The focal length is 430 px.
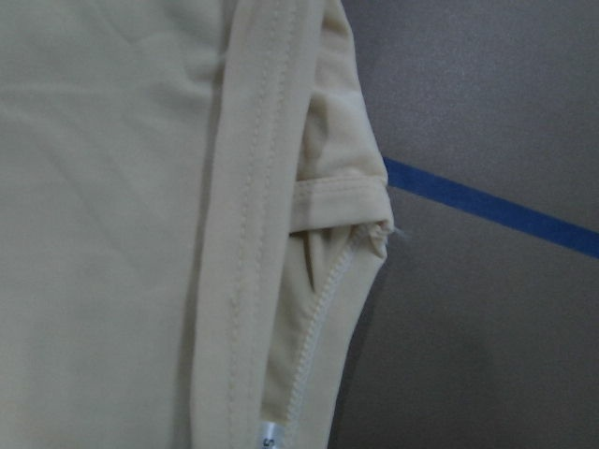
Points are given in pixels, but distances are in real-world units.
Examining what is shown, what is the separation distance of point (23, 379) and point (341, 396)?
0.342ft

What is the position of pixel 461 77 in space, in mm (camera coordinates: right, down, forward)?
(67, -60, 179)

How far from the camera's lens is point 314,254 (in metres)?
0.153

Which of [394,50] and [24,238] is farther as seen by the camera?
[394,50]

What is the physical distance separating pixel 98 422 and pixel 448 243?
13.7 cm

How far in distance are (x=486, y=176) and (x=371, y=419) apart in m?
0.103

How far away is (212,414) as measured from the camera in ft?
0.450

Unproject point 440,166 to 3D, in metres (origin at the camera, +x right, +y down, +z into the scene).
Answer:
(0.055, -0.023, 0.171)

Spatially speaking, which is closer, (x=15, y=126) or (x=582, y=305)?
(x=15, y=126)

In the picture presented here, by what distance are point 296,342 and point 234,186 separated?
5.7cm

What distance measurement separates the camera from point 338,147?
158mm

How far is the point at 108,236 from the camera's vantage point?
146 mm

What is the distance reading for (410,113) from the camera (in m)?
0.174

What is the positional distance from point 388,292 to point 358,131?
0.199ft

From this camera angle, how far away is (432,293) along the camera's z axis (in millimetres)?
163

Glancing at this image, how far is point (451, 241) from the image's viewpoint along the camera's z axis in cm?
16.7

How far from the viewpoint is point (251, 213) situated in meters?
0.146

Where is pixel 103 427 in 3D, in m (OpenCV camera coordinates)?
(-0.063, 0.066, 0.138)

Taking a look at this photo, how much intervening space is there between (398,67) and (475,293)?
0.095 meters

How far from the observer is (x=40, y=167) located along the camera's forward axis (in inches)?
5.81
